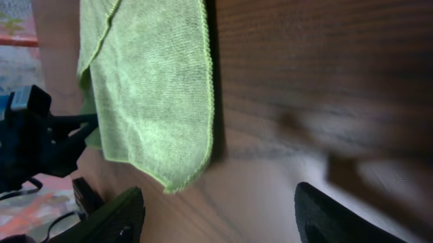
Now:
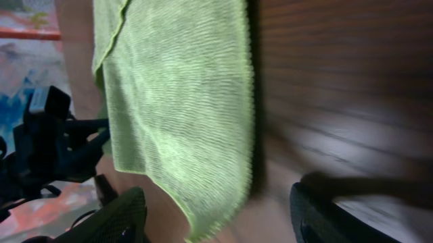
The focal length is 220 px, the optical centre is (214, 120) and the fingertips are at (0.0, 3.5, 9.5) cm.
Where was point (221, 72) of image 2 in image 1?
[191, 64]
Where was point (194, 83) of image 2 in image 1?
[171, 75]
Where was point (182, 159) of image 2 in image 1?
[161, 141]
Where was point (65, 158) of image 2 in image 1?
[50, 150]
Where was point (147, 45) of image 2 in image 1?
[132, 46]
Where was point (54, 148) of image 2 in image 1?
[38, 142]
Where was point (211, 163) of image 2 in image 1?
[184, 138]
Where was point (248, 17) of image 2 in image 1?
[208, 24]
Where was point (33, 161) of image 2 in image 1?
[19, 152]
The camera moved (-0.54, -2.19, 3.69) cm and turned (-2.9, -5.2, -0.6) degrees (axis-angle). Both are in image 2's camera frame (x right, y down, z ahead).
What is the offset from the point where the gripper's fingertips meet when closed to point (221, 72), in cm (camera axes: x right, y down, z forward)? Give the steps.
Same point in image 1: (191, 64)
Lens distortion: small
Without the rotation = (191, 64) rotated by (2.9, 5.2, 0.6) degrees = (212, 52)
Disparity in y = 52 - 72 = -20 px
Pixels from centre = 52 - 120 = -68 px
Depth = (focal length * move down - pixels from centre * move ahead) / disparity = (220 * (-2.19) - (-68) * 3.69) / (-20) = (-481.8 - (-250.92)) / (-20) = -230.88 / (-20) = 11.5 cm
Right of the camera = (x - centre x) * depth / focal length = (221 - 214) * 11.5 / 220 = 0.4 cm
Down from the camera = (y - centre y) * depth / focal length = (72 - 120) * 11.5 / 220 = -2.5 cm
Offset = (right, down, depth) - fingertips = (0.4, -2.5, 11.5) - (0.0, 3.5, 9.5) = (0.4, -6.0, 2.0) cm
Between the fingers? no
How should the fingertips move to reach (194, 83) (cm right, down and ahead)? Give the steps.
Same point in image 1: (171, 75)
Lens distortion: small
Without the rotation = (171, 75) rotated by (2.9, 5.2, 0.6) degrees = (192, 64)
Disparity in y = 64 - 83 = -19 px
Pixels from centre = 64 - 120 = -56 px
Depth = (focal length * move down - pixels from centre * move ahead) / disparity = (220 * (-2.19) - (-56) * 3.69) / (-19) = (-481.8 - (-206.64)) / (-19) = -275.16 / (-19) = 14.5 cm
Right of the camera = (x - centre x) * depth / focal length = (194 - 214) * 14.5 / 220 = -1.3 cm
Down from the camera = (y - centre y) * depth / focal length = (83 - 120) * 14.5 / 220 = -2.4 cm
Offset = (right, down, depth) - fingertips = (-1.3, -2.4, 14.5) - (0.0, 3.5, 9.5) = (-1.3, -5.9, 5.0) cm
Between the fingers? no
